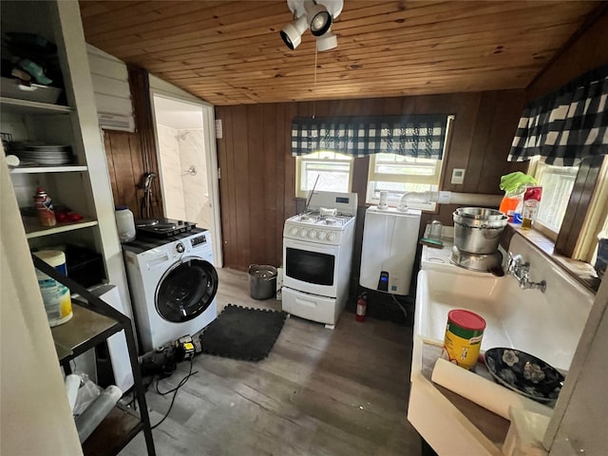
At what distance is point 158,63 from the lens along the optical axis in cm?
215

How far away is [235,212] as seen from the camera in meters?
3.34

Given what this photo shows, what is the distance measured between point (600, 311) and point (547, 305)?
1081 millimetres

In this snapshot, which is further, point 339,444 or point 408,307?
point 408,307

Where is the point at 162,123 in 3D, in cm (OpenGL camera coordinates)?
(-203, 150, -368)

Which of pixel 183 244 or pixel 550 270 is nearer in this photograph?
pixel 550 270

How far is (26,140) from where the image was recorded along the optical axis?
1594 mm

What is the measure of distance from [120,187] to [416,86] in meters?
2.70

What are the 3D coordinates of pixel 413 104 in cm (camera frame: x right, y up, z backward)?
(99, 112, -231)

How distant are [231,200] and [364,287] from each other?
197 cm

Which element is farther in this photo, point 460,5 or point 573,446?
point 460,5

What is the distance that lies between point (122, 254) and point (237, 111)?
2030 millimetres

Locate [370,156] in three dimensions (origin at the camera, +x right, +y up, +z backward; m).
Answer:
(0.68, 0.73, -2.59)

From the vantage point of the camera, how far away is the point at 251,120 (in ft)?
9.66

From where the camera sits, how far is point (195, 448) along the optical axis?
1.40 metres

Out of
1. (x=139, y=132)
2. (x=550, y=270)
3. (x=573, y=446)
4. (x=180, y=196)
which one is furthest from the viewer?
(x=180, y=196)

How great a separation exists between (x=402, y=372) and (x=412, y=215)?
4.20ft

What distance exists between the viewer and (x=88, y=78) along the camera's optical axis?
56.8 inches

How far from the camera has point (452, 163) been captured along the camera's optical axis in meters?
2.32

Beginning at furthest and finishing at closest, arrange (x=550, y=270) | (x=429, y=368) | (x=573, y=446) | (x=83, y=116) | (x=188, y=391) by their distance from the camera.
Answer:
(x=188, y=391)
(x=83, y=116)
(x=550, y=270)
(x=429, y=368)
(x=573, y=446)

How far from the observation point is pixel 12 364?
0.41 metres

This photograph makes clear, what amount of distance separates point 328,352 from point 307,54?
229 cm

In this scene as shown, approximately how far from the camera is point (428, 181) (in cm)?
246
